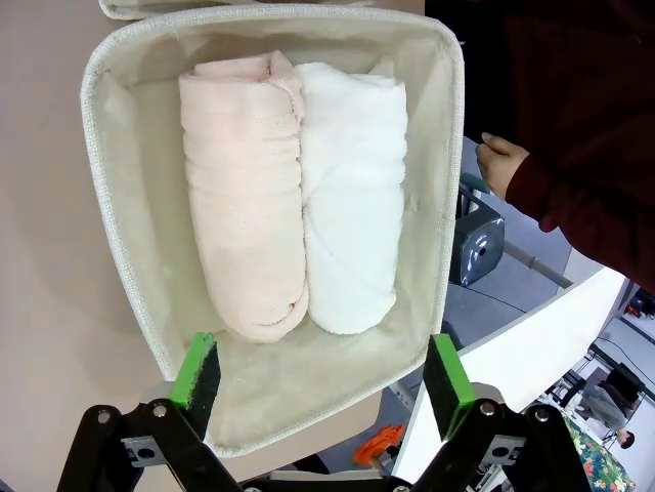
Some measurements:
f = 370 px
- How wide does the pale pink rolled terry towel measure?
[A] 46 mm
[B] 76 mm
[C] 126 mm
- B
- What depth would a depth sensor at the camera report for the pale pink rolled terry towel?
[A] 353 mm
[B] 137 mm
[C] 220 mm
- C
